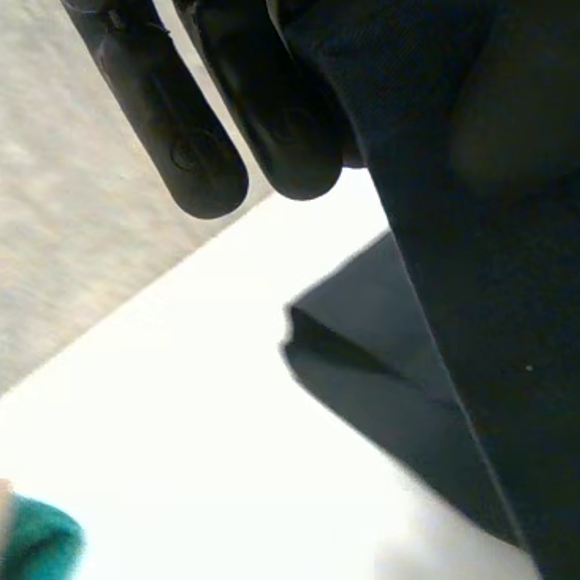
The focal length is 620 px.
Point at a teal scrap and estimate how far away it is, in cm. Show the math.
Pixel: (34, 542)
Endpoints: (8, 536), (81, 550)
Apparent size = √((81 − 8)² + (550 − 536)²) = 74 px
True size ≈ 3.5 cm
Distance from the camera = focal length × true size / apparent size = 620 × 3.5 / 74 = 29.3 cm
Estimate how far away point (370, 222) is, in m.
0.47
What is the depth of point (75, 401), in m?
0.47
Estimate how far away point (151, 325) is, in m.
0.53
